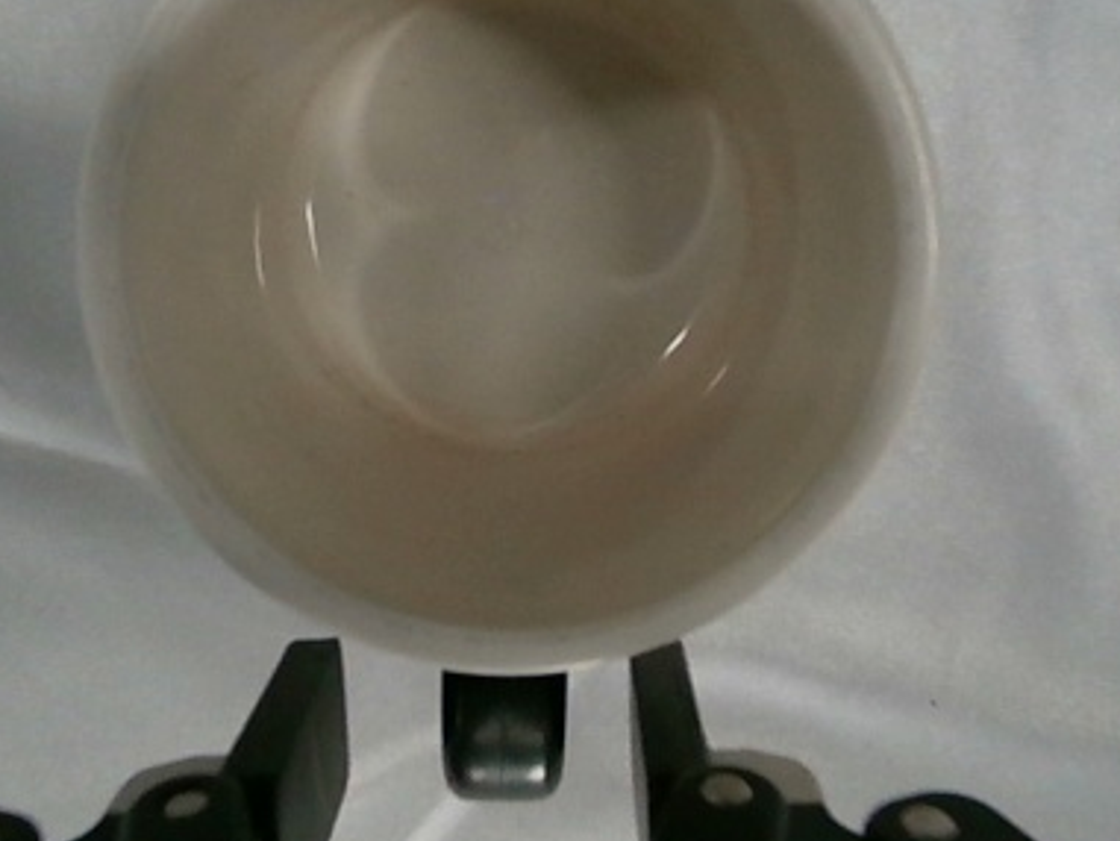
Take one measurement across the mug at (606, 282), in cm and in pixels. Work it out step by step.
Real size ≈ 16.9 cm
Opposite edges: (139, 49), (891, 425)
Apparent size = √((891 − 139)² + (425 − 49)²) = 841 px
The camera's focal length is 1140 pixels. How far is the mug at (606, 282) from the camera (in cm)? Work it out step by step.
Distance = focal length × real size ÷ apparent size = 1140 × 16.9 ÷ 841 = 22.9 cm
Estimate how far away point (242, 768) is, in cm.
12.3
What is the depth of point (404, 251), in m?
0.251
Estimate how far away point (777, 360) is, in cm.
24.5
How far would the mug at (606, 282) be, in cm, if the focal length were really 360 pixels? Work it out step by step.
Distance = focal length × real size ÷ apparent size = 360 × 16.9 ÷ 841 = 7.2 cm
